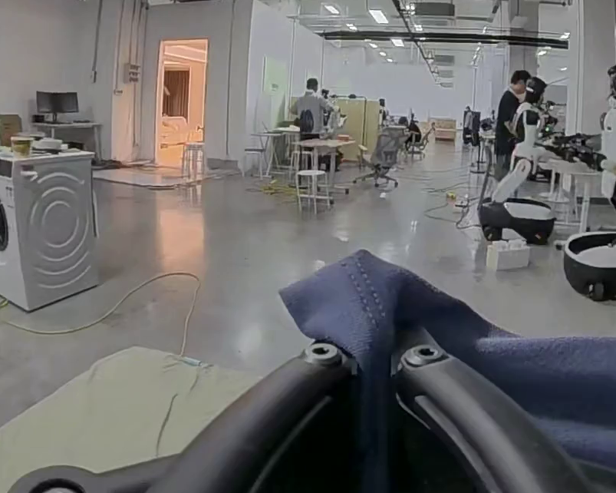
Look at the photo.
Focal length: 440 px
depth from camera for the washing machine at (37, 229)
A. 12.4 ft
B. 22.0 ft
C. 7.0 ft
C

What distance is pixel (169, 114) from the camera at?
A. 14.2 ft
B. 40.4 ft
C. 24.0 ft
C

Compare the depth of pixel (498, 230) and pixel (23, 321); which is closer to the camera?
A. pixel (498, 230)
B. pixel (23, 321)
B

